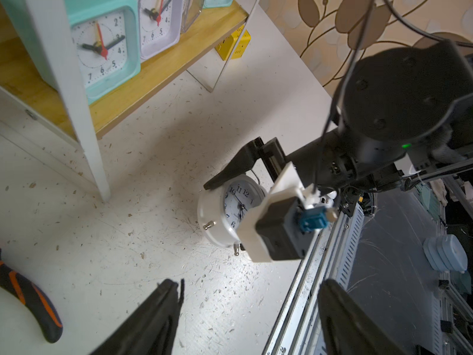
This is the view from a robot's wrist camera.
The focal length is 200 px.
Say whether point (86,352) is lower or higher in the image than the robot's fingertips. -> Point (86,352) is lower in the image.
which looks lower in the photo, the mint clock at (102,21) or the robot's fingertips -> In the photo, the robot's fingertips appear lower than the mint clock at (102,21).
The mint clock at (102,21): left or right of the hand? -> Left, I think.
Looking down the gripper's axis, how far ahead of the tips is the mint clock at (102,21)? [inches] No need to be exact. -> 3 inches or so.
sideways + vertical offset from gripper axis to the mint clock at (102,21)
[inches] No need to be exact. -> Go 4 inches left and 4 inches up.
